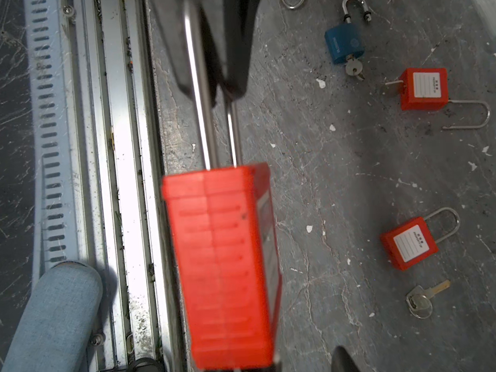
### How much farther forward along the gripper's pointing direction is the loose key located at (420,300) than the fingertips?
0.156m

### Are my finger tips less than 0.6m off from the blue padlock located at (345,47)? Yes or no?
yes

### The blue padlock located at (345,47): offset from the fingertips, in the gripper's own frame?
0.077m to the right; 0.097m up; 0.289m forward

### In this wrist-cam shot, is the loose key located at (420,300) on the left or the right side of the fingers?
right

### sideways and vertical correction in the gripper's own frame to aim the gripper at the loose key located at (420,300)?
0.155m to the right; 0.135m down

